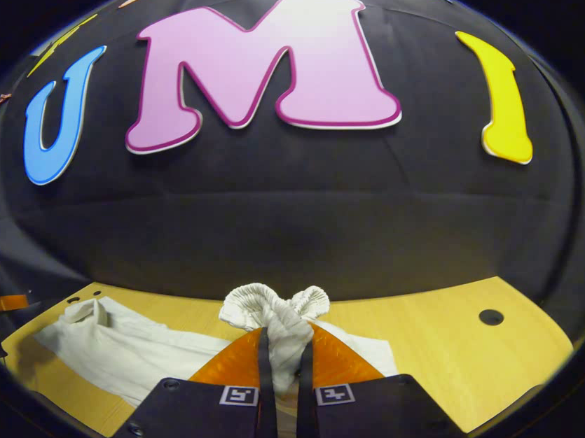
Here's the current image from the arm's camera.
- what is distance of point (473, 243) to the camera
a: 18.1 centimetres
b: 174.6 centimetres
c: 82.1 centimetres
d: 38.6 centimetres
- d
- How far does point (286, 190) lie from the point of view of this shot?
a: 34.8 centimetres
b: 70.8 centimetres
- a
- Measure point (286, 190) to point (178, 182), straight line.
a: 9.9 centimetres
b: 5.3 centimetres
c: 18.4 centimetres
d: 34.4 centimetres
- c
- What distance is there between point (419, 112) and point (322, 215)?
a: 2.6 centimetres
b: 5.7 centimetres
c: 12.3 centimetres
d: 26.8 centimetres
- d
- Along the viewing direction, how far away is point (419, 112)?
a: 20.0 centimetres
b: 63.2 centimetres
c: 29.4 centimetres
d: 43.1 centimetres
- c
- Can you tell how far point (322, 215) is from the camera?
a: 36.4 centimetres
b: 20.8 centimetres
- a
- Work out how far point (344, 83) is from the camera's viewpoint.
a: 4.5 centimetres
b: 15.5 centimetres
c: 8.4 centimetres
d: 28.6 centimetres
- d
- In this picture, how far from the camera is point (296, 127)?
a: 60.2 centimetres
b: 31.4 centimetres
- b
